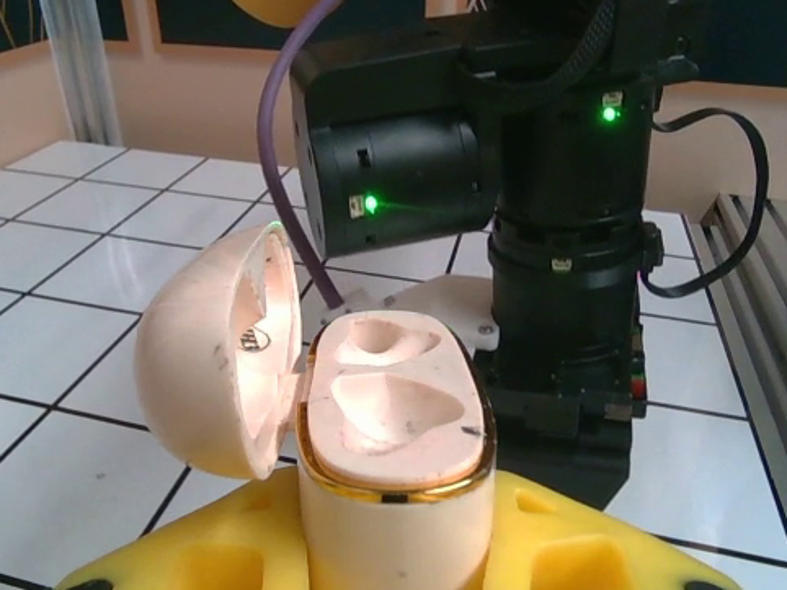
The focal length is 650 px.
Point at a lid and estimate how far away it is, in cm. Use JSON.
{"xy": [221, 334], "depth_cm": 7.5}
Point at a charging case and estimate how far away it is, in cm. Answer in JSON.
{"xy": [387, 411], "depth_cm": 7.5}
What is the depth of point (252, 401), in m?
0.084
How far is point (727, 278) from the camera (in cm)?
53.7
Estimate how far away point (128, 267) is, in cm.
51.7
